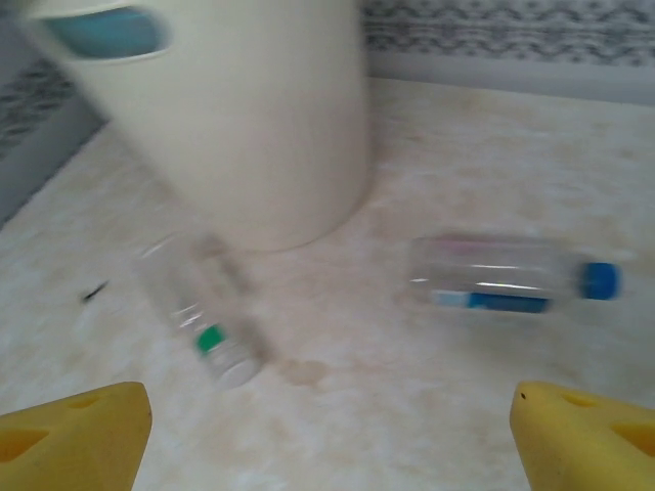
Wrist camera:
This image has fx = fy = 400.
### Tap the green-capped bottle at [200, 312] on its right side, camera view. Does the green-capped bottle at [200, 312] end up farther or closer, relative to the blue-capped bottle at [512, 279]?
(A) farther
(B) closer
A

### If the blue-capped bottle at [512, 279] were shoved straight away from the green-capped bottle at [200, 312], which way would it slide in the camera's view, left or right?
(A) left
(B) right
B

